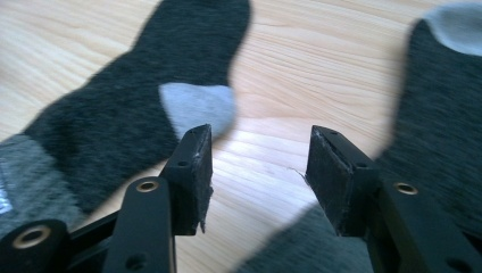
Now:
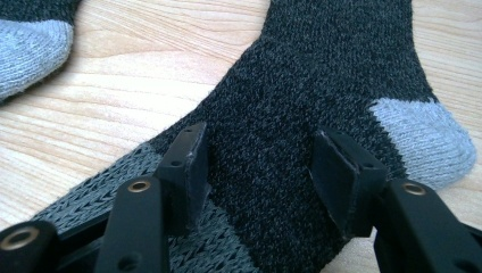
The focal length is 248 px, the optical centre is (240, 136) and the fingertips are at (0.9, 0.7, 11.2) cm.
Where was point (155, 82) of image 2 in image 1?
[303, 145]
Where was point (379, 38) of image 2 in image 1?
out of view
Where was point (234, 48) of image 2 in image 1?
[366, 122]
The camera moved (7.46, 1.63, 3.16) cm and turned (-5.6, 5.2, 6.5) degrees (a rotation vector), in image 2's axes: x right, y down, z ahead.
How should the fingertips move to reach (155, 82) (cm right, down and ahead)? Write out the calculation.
In image 1: (303, 145)
Lens distortion: small
Corrected for the turn = (303, 145) rotated by (5.6, -5.2, -6.5) degrees = (279, 115)
Shift in x = 279 - 155 = 124 px
Pixels from centre = 279 - 240 = 39 px
Depth = (focal length * move right - pixels from centre * move ahead) / shift = (248 * 7.46 - 39 * 3.16) / 124 = (1850.08 - 123.24) / 124 = 1726.84 / 124 = 13.9 cm
Right of the camera = (x - centre x) * depth / focal length = (155 - 240) * 13.9 / 248 = -4.8 cm
Down from the camera = (y - centre y) * depth / focal length = (82 - 136) * 13.9 / 248 = -3.0 cm
Offset = (right, down, depth) - fingertips = (-4.8, -3.0, 13.9) - (0.9, 0.7, 11.2) = (-5.7, -3.7, 2.7) cm
Between the fingers? no
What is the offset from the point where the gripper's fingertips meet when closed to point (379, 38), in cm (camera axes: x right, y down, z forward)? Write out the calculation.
In image 1: out of view, so can't triangulate
Estimated depth ~ 13.2 cm
Right of the camera = (x - centre x) * depth / focal length = (379 - 240) * 13.2 / 248 = 7.4 cm
Down from the camera = (y - centre y) * depth / focal length = (38 - 136) * 13.2 / 248 = -5.2 cm
Offset = (right, down, depth) - fingertips = (7.4, -5.2, 13.2) - (0.9, 0.7, 11.2) = (6.5, -5.9, 2.0) cm
Between the fingers? no
